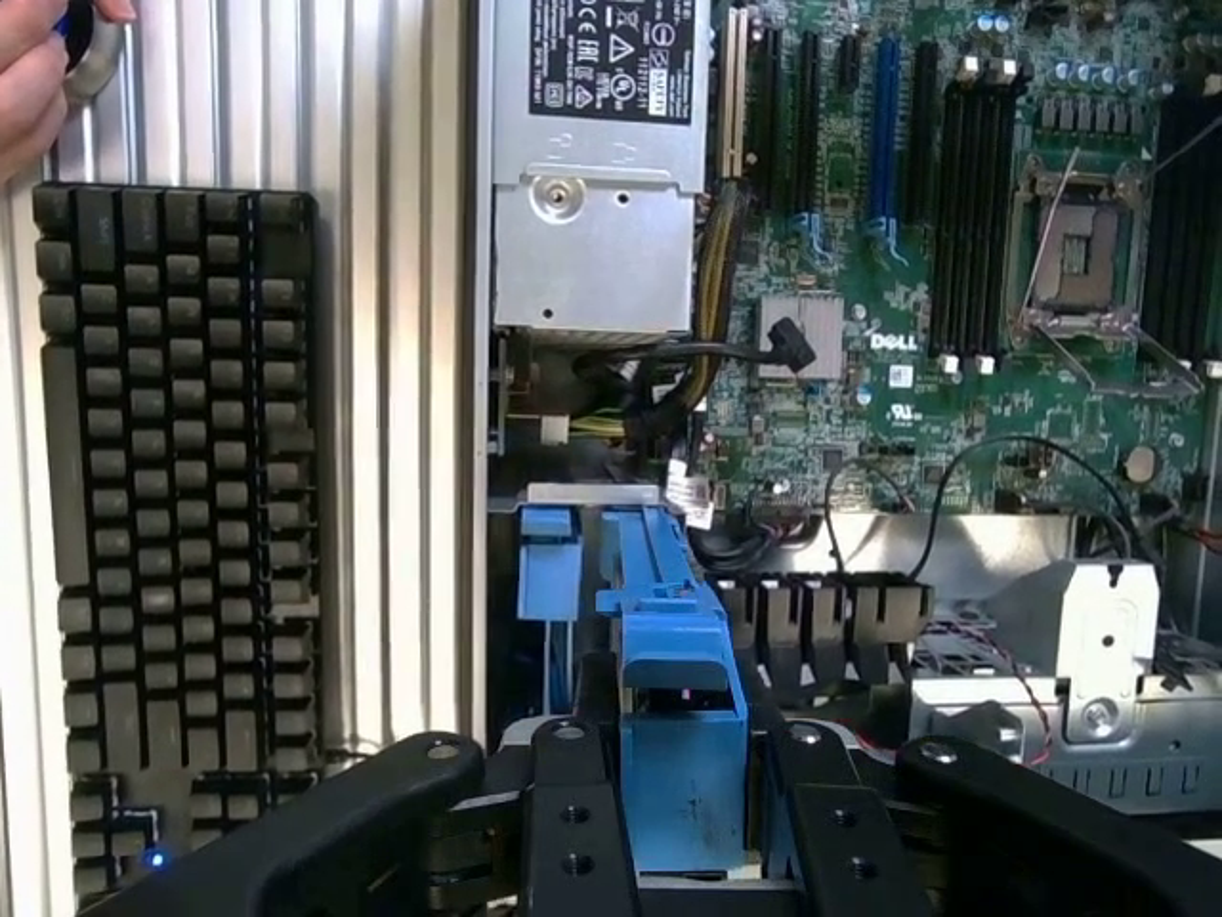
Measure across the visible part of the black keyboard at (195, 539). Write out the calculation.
True size: about 12.0 cm
Opposite edges: (56, 543), (315, 537)
Size in the image = sqrt((315 - 56)^2 + (543 - 537)^2) = 259 px
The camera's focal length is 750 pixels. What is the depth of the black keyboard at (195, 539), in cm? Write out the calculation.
Depth = focal length * true size / size in the image = 750 * 12.0 / 259 = 34.7 cm
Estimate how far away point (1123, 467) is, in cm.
42.6
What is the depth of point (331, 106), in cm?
37.9
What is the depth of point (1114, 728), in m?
0.35
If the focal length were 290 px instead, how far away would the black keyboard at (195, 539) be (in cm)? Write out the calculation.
Depth = focal length * true size / size in the image = 290 * 12.0 / 259 = 13.4 cm
